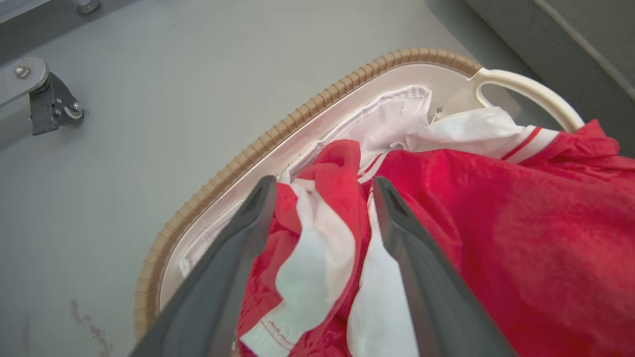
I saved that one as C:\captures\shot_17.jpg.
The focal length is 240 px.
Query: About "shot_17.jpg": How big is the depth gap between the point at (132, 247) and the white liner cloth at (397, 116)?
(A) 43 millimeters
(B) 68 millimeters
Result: A
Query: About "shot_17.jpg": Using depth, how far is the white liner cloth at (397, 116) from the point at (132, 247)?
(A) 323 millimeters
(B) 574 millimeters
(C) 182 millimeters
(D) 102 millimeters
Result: A
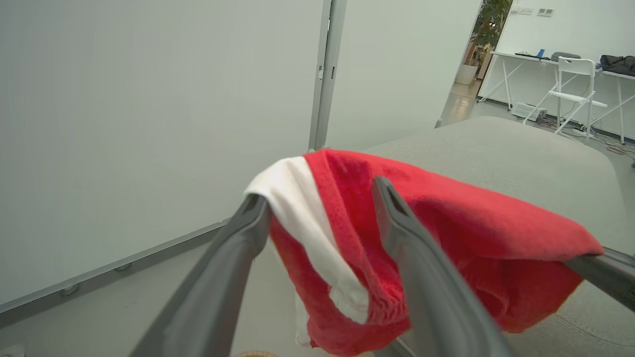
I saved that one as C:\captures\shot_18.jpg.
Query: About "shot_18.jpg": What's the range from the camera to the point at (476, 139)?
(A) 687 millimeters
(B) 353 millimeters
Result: A
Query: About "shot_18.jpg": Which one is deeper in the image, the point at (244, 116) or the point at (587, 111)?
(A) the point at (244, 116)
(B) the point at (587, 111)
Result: B
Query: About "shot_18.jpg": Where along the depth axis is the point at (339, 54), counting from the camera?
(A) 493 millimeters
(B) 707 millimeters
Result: B
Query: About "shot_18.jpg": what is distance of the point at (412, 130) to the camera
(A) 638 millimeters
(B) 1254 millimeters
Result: B
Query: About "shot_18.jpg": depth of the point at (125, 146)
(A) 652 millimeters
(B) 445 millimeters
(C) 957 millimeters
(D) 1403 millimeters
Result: B
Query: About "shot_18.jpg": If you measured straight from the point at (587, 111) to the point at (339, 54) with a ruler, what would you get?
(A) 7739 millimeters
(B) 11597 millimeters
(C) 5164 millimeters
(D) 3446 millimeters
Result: D
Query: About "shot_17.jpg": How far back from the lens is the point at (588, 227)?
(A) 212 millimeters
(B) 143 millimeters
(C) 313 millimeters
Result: B
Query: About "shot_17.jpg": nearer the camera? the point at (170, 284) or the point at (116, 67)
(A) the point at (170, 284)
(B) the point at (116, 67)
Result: A
